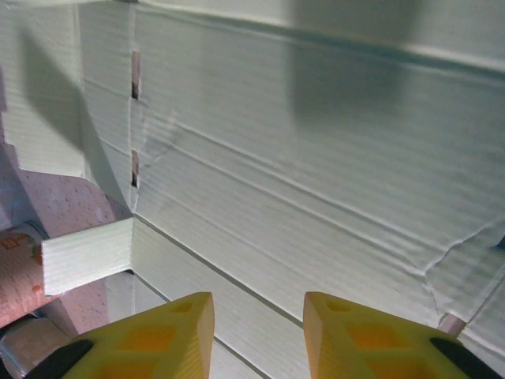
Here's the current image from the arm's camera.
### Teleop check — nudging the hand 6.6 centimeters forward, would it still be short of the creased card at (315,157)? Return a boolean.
false

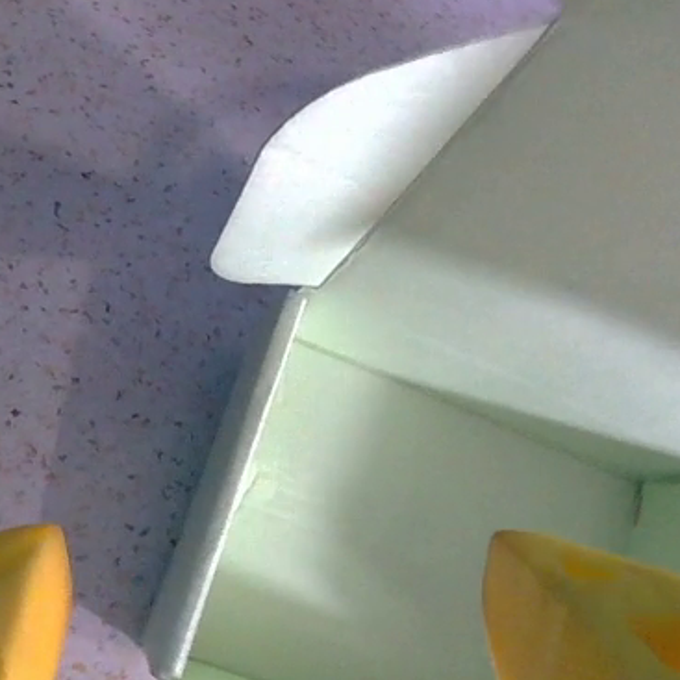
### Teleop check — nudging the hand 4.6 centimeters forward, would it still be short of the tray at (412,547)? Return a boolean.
true

